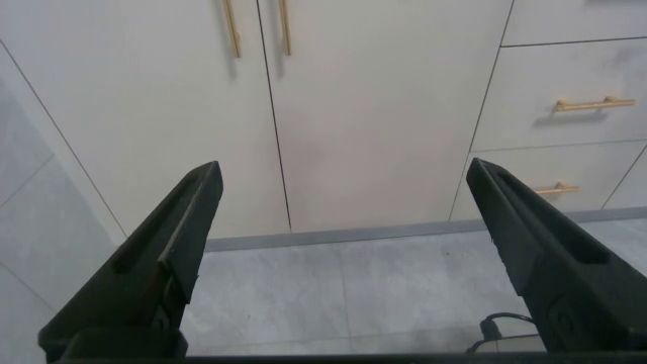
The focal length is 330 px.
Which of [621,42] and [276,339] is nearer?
[621,42]

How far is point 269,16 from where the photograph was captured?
509mm

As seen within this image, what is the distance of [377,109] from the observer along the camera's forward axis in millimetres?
635

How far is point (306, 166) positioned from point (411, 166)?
236mm

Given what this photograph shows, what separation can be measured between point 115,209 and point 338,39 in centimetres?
61.2

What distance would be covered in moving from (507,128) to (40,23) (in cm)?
85.0

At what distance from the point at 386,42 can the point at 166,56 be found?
1.199 ft

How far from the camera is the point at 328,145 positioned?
0.681 metres

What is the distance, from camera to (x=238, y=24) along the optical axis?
514mm

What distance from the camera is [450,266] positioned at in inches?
34.77

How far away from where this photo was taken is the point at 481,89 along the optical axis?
0.627 m

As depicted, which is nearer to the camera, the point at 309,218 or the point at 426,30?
the point at 426,30

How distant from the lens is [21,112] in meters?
0.563

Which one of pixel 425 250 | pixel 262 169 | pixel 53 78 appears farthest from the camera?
pixel 425 250

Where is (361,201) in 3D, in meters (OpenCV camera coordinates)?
(0.094, 0.040, 0.802)

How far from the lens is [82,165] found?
0.653 m

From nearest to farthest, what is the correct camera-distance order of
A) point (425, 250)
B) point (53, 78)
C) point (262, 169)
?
point (53, 78), point (262, 169), point (425, 250)

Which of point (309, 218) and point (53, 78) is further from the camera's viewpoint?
point (309, 218)

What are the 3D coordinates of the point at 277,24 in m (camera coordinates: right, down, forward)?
(-0.072, -0.254, 0.518)

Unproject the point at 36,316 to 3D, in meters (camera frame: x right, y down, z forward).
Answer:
(-0.512, 0.236, 0.579)

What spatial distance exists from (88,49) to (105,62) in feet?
0.091

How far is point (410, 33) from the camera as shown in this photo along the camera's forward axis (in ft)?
1.793

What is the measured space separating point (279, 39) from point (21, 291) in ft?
1.999
